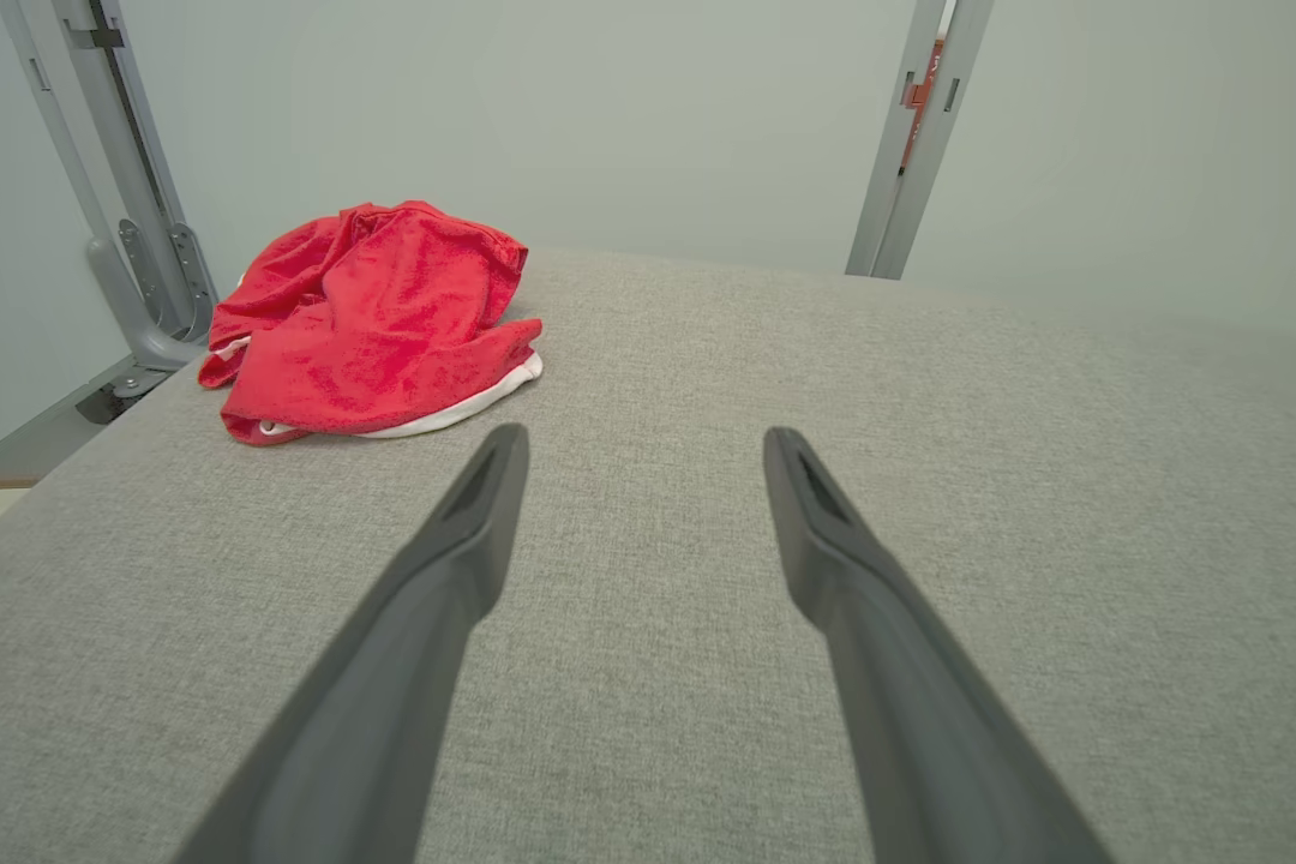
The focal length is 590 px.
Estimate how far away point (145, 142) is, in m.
0.791
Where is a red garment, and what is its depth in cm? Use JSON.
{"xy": [363, 340], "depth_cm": 29.0}
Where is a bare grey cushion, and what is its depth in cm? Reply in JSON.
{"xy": [1114, 475], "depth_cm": 27.3}
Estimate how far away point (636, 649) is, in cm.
20.2
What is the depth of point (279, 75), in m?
0.730
